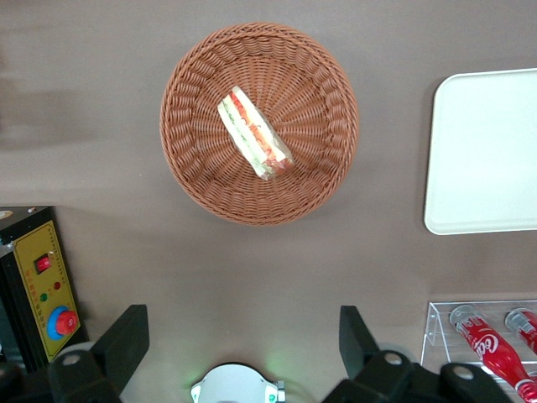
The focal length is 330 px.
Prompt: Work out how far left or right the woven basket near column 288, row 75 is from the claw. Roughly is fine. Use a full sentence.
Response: The horizontal offset in the image from the tool tip to the woven basket near column 288, row 75 is 40 millimetres right.

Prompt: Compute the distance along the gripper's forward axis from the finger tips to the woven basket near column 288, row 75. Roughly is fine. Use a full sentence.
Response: Ignoring sideways offset, the woven basket near column 288, row 75 is ahead of the fingertips along the gripper's axis by 364 millimetres.

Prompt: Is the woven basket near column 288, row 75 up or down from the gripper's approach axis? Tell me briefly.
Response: You'd move up.

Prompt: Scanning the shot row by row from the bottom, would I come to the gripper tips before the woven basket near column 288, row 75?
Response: Yes.

